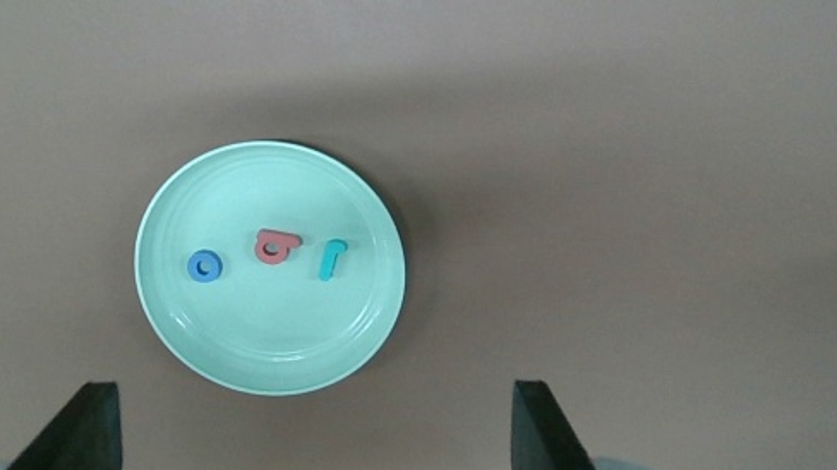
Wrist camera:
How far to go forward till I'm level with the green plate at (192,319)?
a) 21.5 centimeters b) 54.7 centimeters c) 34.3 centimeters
c
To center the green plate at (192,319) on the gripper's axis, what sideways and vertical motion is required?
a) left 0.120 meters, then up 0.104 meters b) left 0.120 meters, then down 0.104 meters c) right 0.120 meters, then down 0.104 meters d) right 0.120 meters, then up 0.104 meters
b
